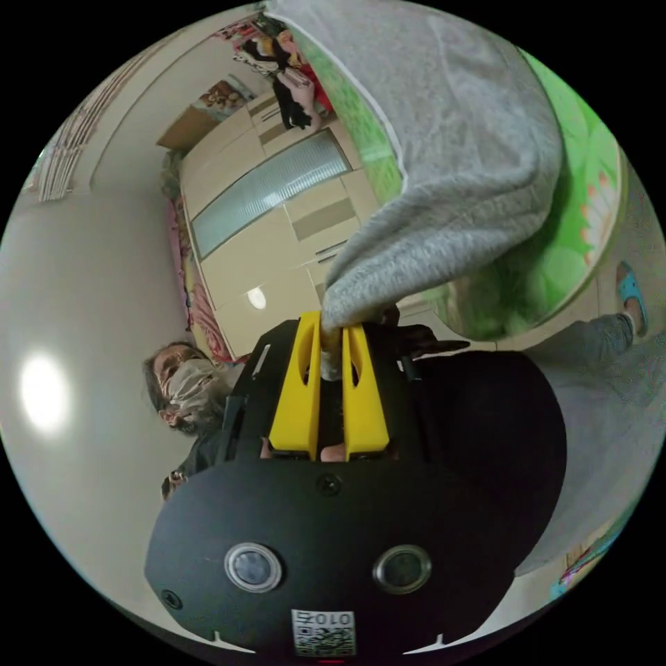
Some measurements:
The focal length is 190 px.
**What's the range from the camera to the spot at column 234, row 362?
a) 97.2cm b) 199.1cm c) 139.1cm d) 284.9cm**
b

